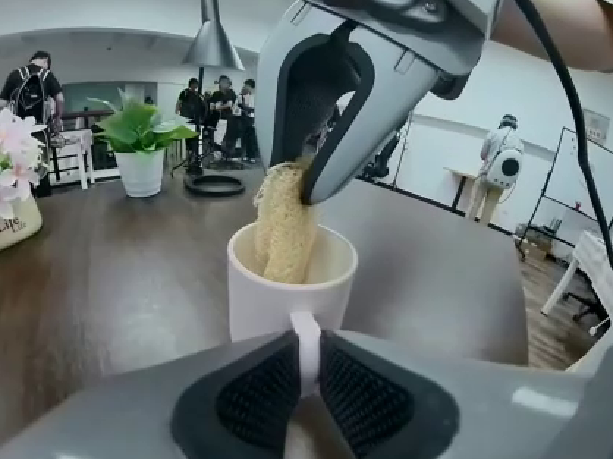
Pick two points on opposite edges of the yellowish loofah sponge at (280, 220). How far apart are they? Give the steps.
Actual size ≈ 3.5 cm
Endpoints: (257, 219), (315, 222)
Size in pixels = √((315 − 257)² + (222 − 219)²) = 58 px
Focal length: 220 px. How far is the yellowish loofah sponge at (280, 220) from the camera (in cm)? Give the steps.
Depth = focal length × actual size ÷ size in pixels = 220 × 3.5 ÷ 58 = 13.3 cm
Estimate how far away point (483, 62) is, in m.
2.258
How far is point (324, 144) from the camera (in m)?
0.116
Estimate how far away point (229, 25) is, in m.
2.742
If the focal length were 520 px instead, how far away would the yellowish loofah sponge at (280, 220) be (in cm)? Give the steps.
Depth = focal length × actual size ÷ size in pixels = 520 × 3.5 ÷ 58 = 31.4 cm
